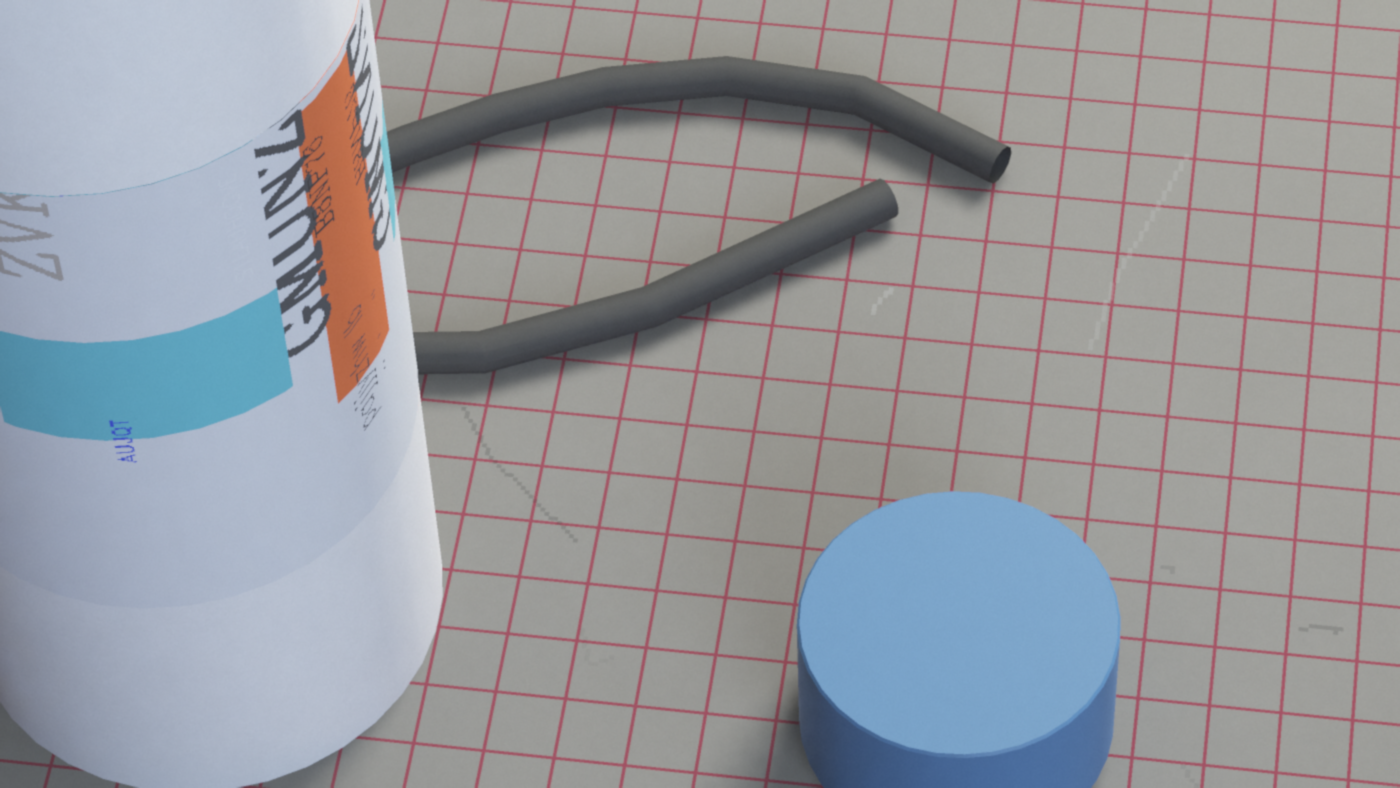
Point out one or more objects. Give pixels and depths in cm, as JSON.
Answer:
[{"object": "cylinder", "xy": [957, 650], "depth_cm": 55.5}]

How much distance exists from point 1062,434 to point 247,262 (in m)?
0.143

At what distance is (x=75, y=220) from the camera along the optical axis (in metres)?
0.483

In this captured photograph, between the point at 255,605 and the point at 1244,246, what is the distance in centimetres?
15.3

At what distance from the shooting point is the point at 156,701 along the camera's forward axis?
0.555 meters

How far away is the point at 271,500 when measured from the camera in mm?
530

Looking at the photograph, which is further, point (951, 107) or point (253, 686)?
point (951, 107)

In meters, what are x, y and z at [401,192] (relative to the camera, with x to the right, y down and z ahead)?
(-0.041, -0.027, 0.629)

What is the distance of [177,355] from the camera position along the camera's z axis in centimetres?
50.3

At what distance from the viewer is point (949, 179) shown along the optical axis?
2.059 ft

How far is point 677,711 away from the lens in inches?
22.69

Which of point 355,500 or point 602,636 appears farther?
point 602,636

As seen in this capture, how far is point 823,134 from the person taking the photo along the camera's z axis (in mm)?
633

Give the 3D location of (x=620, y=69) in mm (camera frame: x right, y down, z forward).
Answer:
(-11, -45, 634)

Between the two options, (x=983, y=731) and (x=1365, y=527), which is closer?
(x=983, y=731)

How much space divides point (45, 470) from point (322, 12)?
0.070 meters

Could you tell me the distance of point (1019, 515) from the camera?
0.567 metres

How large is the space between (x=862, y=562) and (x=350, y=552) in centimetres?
6.3
